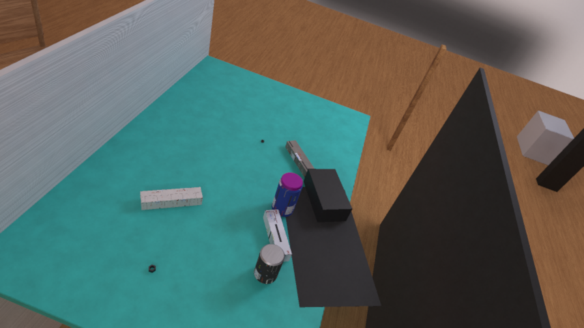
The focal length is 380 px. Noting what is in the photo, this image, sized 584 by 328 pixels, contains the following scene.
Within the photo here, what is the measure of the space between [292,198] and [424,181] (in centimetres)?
88.0

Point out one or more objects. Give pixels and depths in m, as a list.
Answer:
- box (327, 195): 1.387 m

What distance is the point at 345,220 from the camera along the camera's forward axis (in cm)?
141.1

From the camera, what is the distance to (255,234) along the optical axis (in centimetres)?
127.4

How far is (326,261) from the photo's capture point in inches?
49.71

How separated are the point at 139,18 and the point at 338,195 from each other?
0.94m

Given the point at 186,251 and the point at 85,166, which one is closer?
the point at 186,251

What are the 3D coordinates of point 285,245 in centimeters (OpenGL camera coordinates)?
(-2.0, -26.2, -122.1)

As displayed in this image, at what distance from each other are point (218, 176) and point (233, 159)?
11.5 centimetres

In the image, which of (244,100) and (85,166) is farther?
(244,100)

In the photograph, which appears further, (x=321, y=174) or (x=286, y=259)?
(x=321, y=174)

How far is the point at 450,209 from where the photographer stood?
4.694 feet

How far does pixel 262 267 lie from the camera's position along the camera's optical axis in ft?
3.61

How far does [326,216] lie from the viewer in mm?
1365

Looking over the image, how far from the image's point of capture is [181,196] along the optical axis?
126.8 centimetres

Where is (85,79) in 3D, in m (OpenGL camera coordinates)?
(-0.635, 0.262, -1.173)

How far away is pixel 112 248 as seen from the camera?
1.11m

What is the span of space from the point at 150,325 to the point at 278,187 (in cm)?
55.9
